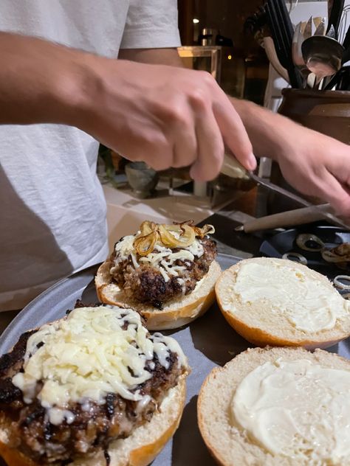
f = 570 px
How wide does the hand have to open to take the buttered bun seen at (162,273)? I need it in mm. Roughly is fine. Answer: 107
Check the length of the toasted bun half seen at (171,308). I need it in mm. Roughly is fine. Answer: 98
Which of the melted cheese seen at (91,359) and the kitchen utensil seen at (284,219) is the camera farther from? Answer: kitchen utensil
